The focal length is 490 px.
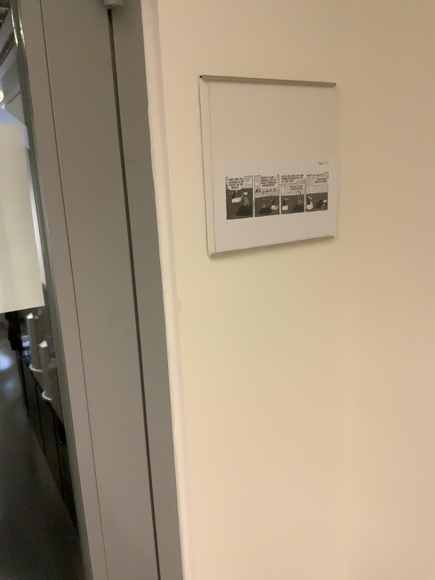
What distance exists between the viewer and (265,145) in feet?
2.09

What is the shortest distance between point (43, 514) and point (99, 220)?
2.28 metres

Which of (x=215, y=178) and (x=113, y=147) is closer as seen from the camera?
(x=113, y=147)

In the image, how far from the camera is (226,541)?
2.42 feet

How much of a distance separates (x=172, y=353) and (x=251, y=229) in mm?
196

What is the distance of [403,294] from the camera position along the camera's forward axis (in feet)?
2.21

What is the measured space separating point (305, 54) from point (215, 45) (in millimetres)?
140

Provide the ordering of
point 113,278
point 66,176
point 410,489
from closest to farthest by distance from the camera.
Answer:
point 66,176, point 113,278, point 410,489

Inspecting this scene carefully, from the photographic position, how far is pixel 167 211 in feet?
1.94

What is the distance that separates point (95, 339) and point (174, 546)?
350 millimetres

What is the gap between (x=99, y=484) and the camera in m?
0.63

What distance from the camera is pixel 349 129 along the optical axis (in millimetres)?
705

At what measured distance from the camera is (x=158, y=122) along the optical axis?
554 mm

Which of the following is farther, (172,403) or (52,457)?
(52,457)

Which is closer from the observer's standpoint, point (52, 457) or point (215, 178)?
point (215, 178)

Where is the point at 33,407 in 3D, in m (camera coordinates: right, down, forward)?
(-1.08, 0.73, 2.87)

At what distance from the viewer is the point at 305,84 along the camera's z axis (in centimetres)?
65

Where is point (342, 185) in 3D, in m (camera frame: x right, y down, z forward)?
(0.19, -0.15, 0.73)

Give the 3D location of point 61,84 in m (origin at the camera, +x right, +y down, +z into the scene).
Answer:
(-0.16, -0.21, 0.51)

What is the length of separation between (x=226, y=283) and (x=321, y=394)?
10.7 inches

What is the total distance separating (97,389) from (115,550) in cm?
24

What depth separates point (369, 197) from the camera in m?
0.70

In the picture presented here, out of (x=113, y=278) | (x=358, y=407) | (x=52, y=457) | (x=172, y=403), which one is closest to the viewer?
(x=113, y=278)
